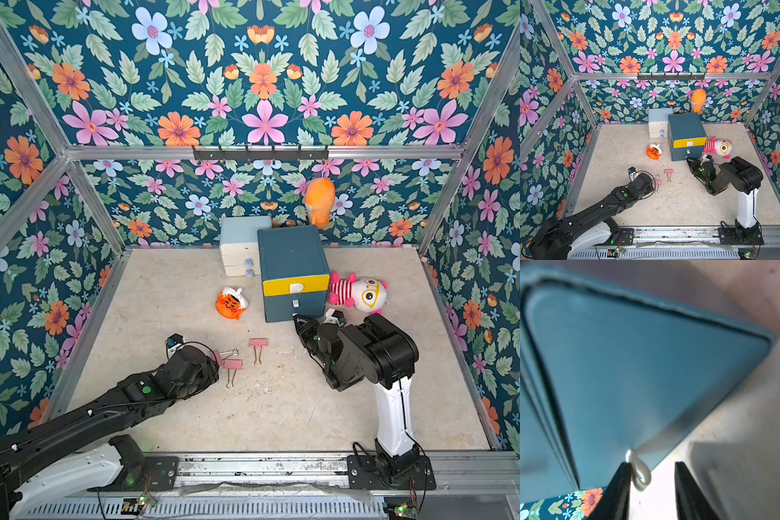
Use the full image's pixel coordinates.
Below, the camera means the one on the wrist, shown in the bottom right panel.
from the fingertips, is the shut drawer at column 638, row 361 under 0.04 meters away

no

